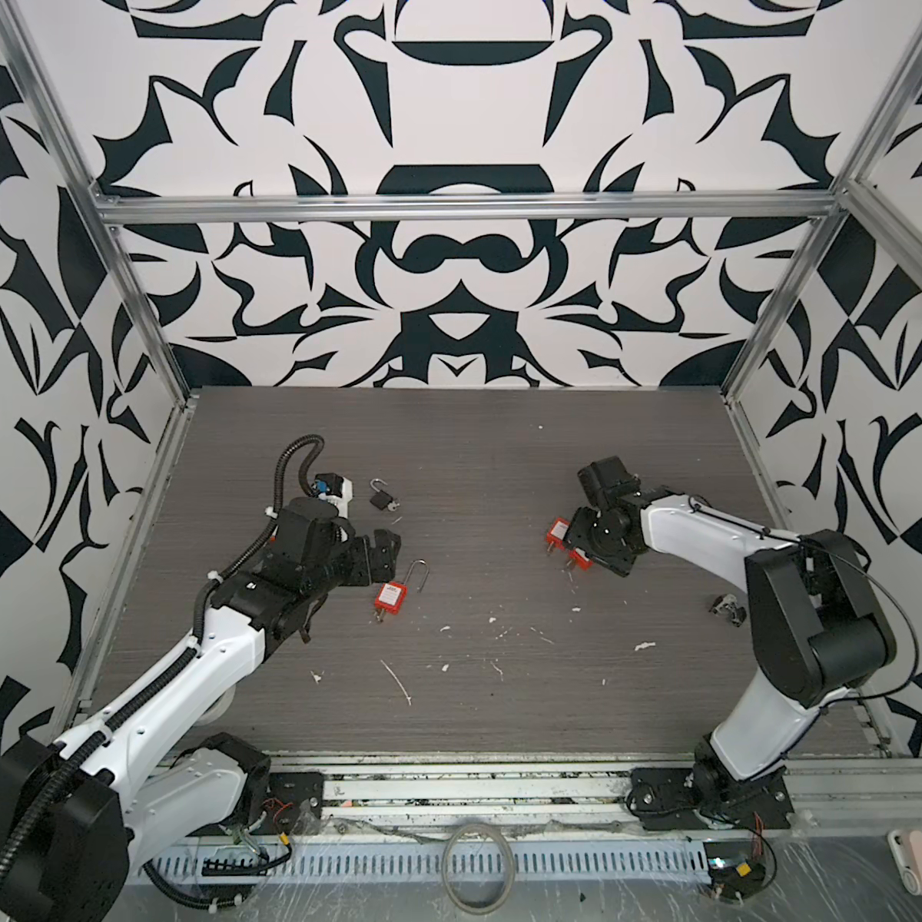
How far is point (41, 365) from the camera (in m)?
0.85
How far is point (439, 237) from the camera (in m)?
1.04
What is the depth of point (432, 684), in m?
0.86
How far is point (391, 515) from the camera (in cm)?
104.6
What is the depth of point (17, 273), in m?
0.79
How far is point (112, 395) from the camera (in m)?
1.04
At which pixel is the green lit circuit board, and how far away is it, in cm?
(734, 867), 71.8 cm
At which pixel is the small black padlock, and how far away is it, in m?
(381, 499), 1.066 m
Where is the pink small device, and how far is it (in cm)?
(913, 853), 68.9 cm
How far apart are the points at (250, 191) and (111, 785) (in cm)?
85.7
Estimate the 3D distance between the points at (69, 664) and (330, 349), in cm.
71.9
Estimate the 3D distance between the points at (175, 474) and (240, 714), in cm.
48.2
